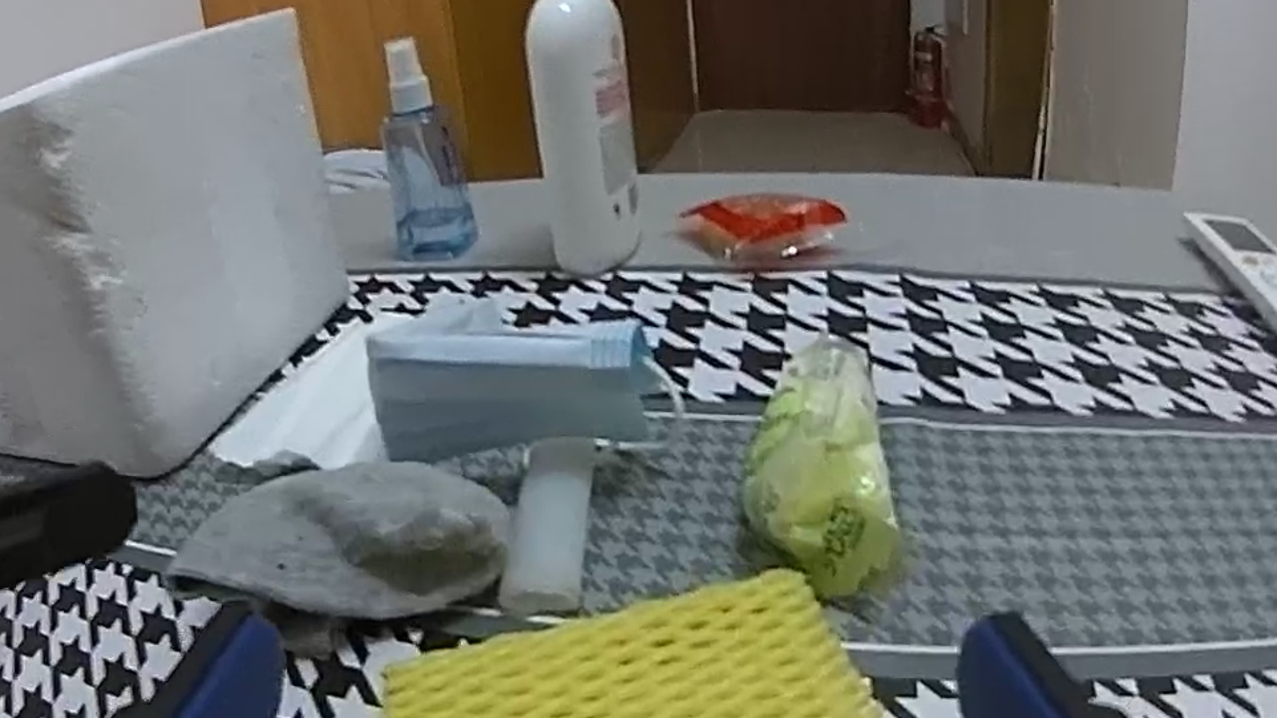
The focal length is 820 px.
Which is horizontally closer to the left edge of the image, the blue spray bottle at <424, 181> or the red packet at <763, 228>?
the blue spray bottle
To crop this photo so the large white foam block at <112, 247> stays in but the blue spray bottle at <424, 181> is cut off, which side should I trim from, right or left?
right
